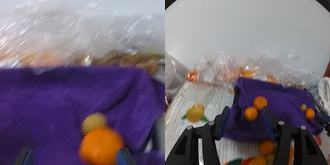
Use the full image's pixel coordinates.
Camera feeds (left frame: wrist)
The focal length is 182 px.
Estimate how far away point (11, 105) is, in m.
0.274
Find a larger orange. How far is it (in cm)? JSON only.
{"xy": [101, 148], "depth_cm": 16.1}
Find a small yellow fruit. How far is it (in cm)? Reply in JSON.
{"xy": [94, 122], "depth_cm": 20.0}
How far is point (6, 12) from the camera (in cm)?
32.7
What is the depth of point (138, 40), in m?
0.235
